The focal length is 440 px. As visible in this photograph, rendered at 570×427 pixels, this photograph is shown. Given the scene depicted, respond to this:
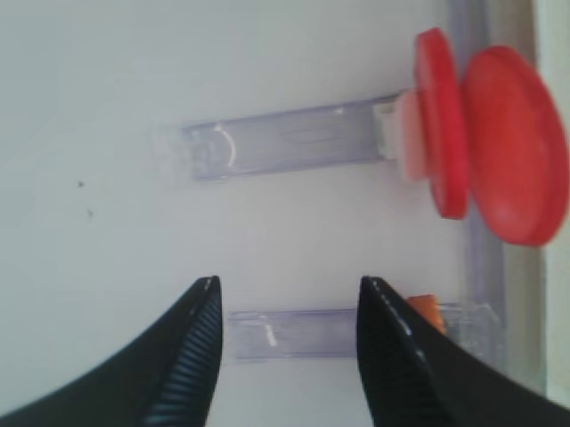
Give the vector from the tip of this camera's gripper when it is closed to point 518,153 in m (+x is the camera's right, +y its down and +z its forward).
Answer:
(0.085, -0.043, 0.042)

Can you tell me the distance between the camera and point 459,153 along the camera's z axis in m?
0.16

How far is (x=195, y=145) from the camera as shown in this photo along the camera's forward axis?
0.26m

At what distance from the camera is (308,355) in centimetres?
28.9

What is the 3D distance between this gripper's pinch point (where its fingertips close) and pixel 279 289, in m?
0.16

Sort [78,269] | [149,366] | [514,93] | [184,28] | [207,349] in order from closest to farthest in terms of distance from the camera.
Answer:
[149,366], [207,349], [514,93], [184,28], [78,269]

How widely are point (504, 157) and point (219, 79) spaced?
152 millimetres

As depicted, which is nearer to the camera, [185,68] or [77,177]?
[185,68]

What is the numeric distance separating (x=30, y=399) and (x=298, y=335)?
228 mm

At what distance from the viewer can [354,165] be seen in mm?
248

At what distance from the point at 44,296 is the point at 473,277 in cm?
28.7

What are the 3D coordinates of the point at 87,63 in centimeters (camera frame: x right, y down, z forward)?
(-11.5, -7.6, 25.6)

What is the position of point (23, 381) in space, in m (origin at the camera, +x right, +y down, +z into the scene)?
(-0.203, 0.145, 0.340)

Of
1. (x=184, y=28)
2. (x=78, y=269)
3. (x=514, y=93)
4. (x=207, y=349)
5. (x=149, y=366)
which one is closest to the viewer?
(x=149, y=366)

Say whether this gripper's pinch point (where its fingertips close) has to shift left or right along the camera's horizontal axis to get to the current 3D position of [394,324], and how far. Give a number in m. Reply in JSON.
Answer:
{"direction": "right", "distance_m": 0.021}

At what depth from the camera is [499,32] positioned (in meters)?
0.22

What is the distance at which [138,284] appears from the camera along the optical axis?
296 millimetres

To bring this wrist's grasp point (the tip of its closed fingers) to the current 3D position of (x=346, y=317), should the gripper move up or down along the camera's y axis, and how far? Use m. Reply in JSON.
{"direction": "down", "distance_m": 0.050}

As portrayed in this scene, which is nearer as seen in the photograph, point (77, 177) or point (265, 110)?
point (265, 110)

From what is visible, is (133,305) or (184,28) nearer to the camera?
(184,28)

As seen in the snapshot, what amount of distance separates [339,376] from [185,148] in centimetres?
17.9

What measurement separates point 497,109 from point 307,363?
20.2 cm

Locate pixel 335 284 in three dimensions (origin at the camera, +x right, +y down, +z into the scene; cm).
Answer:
(3.1, 5.6, 27.1)

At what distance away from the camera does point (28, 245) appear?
0.30 metres

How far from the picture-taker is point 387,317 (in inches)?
3.65

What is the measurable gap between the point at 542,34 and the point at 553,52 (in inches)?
0.41

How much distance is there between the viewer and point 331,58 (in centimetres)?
23.3
